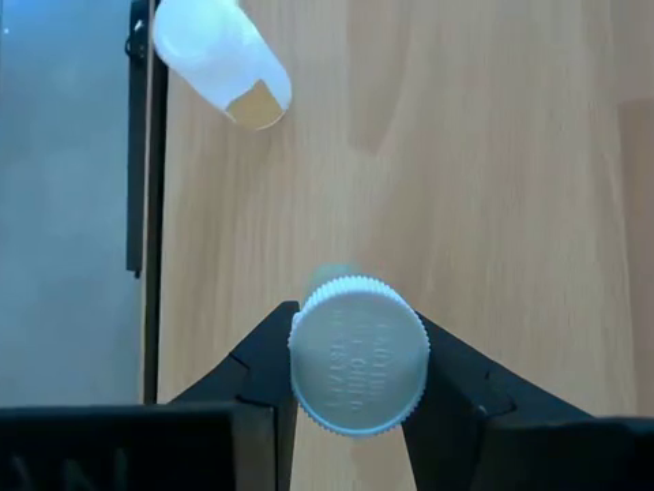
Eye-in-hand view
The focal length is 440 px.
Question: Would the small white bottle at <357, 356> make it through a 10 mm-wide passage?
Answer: nope

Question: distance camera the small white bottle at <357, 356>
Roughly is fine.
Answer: 7 cm

